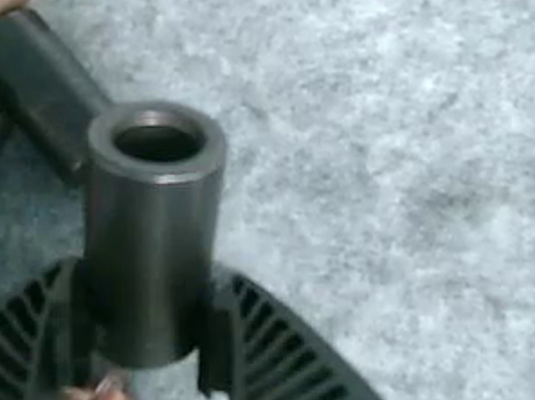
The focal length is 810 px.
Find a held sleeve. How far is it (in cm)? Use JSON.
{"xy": [152, 224], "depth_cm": 10.7}
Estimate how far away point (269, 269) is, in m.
0.16
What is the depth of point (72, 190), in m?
0.16
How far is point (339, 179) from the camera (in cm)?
16.6
